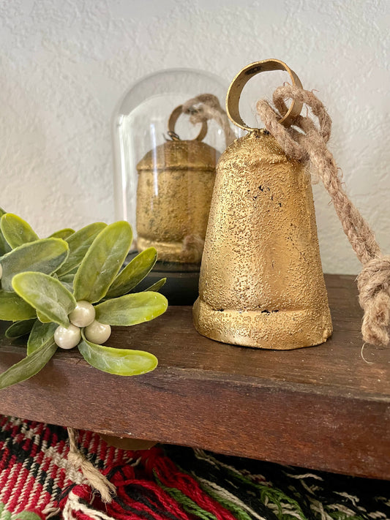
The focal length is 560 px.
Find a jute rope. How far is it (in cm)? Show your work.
Pixel: (89, 469)
Edge pixels: (67, 428), (111, 499)
Apparent size = sqrt((111 - 67)**2 + (499 - 428)**2) = 84 px
True size ~ 4.9 cm
Depth = focal length * true size / apparent size = 560 * 4.9 / 84 = 32.7 cm
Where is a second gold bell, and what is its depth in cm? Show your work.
Pixel: (175, 195)
Edge pixels: (167, 261), (181, 106)
Apparent size = sqrt((181 - 167)**2 + (261 - 106)**2) = 156 px
True size ~ 11.7 cm
Depth = focal length * true size / apparent size = 560 * 11.7 / 156 = 42.0 cm
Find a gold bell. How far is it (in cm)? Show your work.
Pixel: (262, 242)
Edge pixels: (255, 64), (266, 347)
Apparent size = sqrt((266 - 255)**2 + (347 - 64)**2) = 283 px
True size ~ 16.3 cm
Depth = focal length * true size / apparent size = 560 * 16.3 / 283 = 32.3 cm
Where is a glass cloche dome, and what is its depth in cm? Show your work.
Pixel: (170, 170)
Edge pixels: (170, 301), (172, 69)
Apparent size = sqrt((172 - 170)**2 + (301 - 69)**2) = 232 px
True size ~ 18.2 cm
Depth = focal length * true size / apparent size = 560 * 18.2 / 232 = 43.9 cm
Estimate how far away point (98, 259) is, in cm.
29.8
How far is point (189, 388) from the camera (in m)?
0.287
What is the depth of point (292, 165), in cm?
31.9
